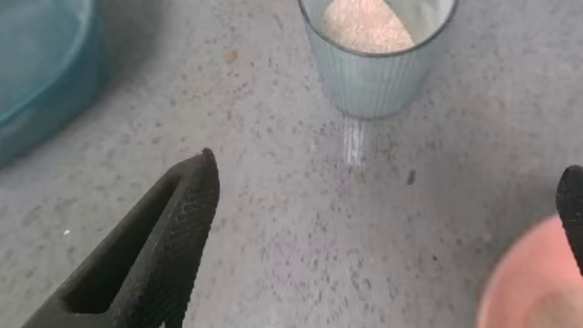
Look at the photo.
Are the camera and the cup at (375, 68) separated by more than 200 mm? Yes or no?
yes
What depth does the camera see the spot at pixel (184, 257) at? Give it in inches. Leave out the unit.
3.9
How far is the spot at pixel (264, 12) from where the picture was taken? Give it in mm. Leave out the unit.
371
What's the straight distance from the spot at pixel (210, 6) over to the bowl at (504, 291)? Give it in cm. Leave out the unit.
29.3
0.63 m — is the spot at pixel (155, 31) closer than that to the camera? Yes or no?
yes
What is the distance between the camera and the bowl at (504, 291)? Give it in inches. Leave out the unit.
9.8
